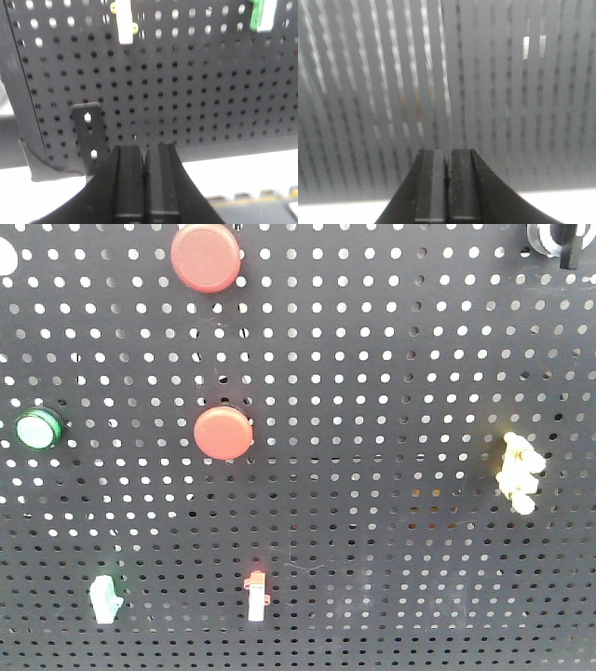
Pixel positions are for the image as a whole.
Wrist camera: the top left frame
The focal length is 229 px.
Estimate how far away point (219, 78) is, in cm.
24.6
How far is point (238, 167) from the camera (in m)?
0.285
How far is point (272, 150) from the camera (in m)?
0.294
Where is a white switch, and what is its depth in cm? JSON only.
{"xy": [125, 24], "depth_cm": 19.8}
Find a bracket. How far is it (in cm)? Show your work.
Position in the image: (90, 135)
Edge pixels: (79, 143), (105, 138)
Size in pixels = √((105 − 79)² + (143 − 138)²) = 26 px
True size ≈ 3.0 cm
Depth = focal length × true size / size in pixels = 229 × 3.0 / 26 = 26.4 cm
